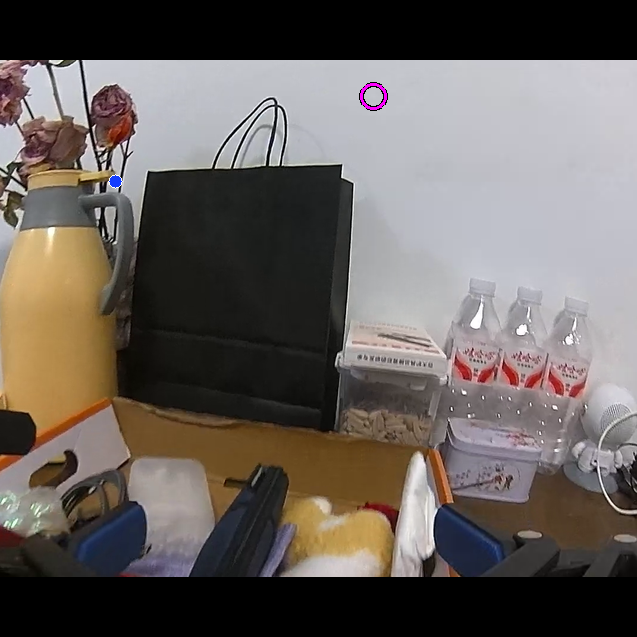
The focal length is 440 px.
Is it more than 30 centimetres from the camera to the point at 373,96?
Yes

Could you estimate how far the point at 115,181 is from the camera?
About 61.9 centimetres

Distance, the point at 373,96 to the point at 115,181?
About 39.9 centimetres

